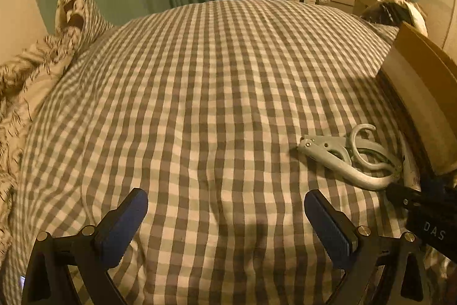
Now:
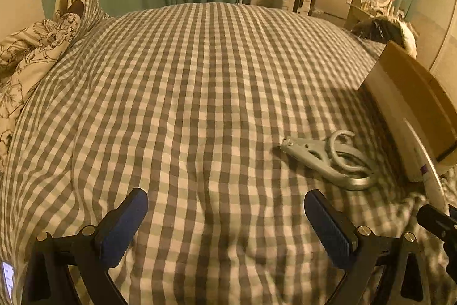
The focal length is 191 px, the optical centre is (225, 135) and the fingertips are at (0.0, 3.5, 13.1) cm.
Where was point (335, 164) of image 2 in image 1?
[357, 163]
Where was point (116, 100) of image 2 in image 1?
[121, 111]
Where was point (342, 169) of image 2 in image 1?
[364, 168]
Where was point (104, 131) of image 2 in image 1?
[111, 143]
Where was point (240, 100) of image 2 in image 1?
[251, 99]
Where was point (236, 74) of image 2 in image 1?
[245, 71]
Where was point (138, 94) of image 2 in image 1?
[143, 102]
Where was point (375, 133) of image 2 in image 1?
[397, 123]
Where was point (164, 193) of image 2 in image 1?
[174, 205]
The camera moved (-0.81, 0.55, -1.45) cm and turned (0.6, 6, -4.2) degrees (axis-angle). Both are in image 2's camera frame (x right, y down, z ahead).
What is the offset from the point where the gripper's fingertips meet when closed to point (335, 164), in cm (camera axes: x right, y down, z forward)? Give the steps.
In image 1: (357, 163)
Lens distortion: too large to triangulate
Estimated depth ≈ 18.3 cm
Right of the camera ≈ 12.2 cm
Down from the camera ≈ 3.2 cm
From the fingertips = (right, down, depth) − fingertips = (12.2, 3.2, 18.3) − (0.0, 3.5, 13.1) = (12.2, -0.3, 5.2) cm
Between the fingers? no
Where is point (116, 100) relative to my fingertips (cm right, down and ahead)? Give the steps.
In image 1: (121, 111)
Lens distortion: too large to triangulate
Estimated depth ≈ 20.2 cm
Right of the camera ≈ -13.3 cm
Down from the camera ≈ -4.2 cm
From the fingertips = (right, down, depth) − fingertips = (-13.3, -4.2, 20.2) − (0.0, 3.5, 13.1) = (-13.3, -7.7, 7.1) cm
Between the fingers? no
